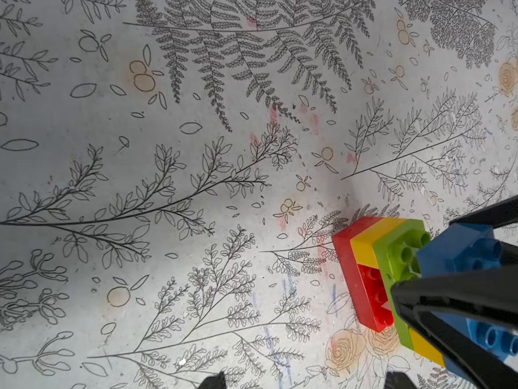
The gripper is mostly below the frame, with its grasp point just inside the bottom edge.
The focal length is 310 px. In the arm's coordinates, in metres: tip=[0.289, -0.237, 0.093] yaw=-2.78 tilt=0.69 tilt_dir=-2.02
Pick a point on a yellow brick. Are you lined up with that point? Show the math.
Yellow brick: at (360, 243)
Spot straight below the gripper: (222, 310)
Offset right in the picture ≈ 0.073 m
Offset up in the picture ≈ 0.032 m
Picture right, in the arm's axes = (cos(yaw), sin(yaw)) = (cos(-2.78), sin(-2.78)) = (-0.935, -0.354)
Picture up, in the arm's axes = (-sin(yaw), cos(yaw)) = (0.354, -0.935)
Move = offset right · picture right + offset up · picture up = 0.073 · (-0.935, -0.354) + 0.032 · (0.354, -0.935) = (-0.057, -0.056) m
Target = tip + move = (0.289, -0.237) + (-0.057, -0.056) = (0.232, -0.293) m
Length of the move = √((-0.057)² + (-0.056)²) = 0.080 m
Lined up (within 0.02 m)? 0.080 ≥ 0.02, so no
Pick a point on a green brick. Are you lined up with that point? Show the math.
Green brick: at (397, 247)
Spot straight below the gripper: (222, 310)
Offset right in the picture ≈ 0.081 m
Offset up in the picture ≈ 0.031 m
Picture right, in the arm's axes = (cos(yaw), sin(yaw)) = (cos(-2.78), sin(-2.78)) = (-0.935, -0.354)
Picture up, in the arm's axes = (-sin(yaw), cos(yaw)) = (0.354, -0.935)
Move = offset right · picture right + offset up · picture up = 0.081 · (-0.935, -0.354) + 0.031 · (0.354, -0.935) = (-0.065, -0.058) m
Target = tip + move = (0.289, -0.237) + (-0.065, -0.058) = (0.224, -0.295) m
Length of the move = √((-0.065)² + (-0.058)²) = 0.087 m
Lined up (within 0.02 m)? 0.087 ≥ 0.02, so no
